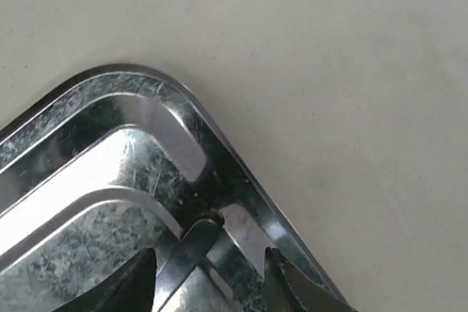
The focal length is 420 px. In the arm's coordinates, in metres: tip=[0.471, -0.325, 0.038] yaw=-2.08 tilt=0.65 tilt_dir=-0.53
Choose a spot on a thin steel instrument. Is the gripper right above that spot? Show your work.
Thin steel instrument: pixel (188, 258)
Going straight down, the gripper lands at: (212, 240)
Error right in the image ≈ -0.010 m
Error up in the image ≈ -0.008 m
Image right, in the arm's axes = (cos(yaw), sin(yaw)) = (cos(-2.08), sin(-2.08)) = (-0.487, -0.873)
Image up, in the arm's axes = (-sin(yaw), cos(yaw)) = (0.873, -0.487)
Move = error right * image right + error up * image up = -0.010 * (-0.487, -0.873) + (-0.008) * (0.873, -0.487) = (-0.002, 0.013) m
New position = tip + move = (0.471, -0.325) + (-0.002, 0.013) = (0.469, -0.312) m
Distance to move = sqrt((-0.002)^2 + 0.013^2) = 0.013 m
Lined up (within 0.02 m)? 0.013 < 0.02, so yes
